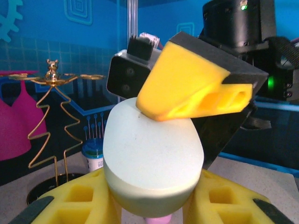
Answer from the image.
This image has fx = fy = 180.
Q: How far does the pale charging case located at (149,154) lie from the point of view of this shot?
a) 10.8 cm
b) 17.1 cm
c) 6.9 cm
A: c) 6.9 cm
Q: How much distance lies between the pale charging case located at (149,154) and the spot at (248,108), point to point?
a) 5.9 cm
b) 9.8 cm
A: b) 9.8 cm
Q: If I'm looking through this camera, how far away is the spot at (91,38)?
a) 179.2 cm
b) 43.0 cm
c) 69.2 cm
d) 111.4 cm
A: c) 69.2 cm
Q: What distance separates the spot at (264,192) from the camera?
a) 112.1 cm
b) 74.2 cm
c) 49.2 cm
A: c) 49.2 cm
